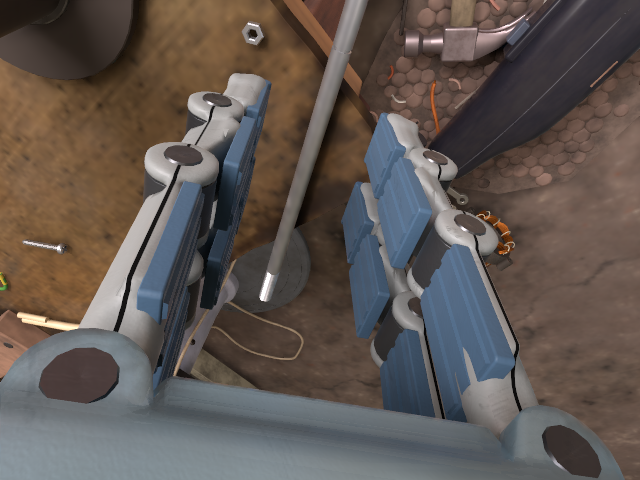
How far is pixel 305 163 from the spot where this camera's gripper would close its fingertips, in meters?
0.065

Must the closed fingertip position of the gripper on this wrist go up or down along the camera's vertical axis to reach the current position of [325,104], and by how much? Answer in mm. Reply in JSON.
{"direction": "up", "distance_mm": 39}

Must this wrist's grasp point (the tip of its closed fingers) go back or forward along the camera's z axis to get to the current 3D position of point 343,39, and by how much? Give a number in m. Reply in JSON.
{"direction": "forward", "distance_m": 0.022}

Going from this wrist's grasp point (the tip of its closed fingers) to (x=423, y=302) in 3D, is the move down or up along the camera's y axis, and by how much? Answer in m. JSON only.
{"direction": "down", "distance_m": 0.033}

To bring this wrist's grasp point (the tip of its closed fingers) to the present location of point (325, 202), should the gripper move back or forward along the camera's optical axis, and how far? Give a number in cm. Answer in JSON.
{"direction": "forward", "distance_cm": 8.5}

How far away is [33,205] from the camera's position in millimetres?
273

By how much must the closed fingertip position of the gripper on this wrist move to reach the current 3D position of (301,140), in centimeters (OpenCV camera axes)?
(-0.5, -2.9, 6.3)

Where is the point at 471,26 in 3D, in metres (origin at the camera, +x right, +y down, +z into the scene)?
(0.150, -0.211, 0.441)

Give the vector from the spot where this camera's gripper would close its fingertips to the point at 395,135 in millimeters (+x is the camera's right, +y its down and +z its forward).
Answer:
(27, -14, -9)

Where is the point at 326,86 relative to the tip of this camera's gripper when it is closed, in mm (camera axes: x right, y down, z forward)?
(6, -45, 36)

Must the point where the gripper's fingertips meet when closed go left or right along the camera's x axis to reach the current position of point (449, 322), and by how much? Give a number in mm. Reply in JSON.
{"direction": "right", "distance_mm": 29}

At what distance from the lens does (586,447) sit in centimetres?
6.0

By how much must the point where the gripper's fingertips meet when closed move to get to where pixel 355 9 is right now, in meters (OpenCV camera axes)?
(0.017, -0.066, 0.015)

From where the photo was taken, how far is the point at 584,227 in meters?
0.604

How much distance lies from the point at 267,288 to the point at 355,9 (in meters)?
0.167

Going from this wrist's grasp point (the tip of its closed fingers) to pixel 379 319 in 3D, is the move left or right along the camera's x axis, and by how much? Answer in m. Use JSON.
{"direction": "right", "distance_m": 0.022}

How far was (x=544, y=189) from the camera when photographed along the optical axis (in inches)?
22.69

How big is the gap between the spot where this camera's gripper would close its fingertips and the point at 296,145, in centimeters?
7.1
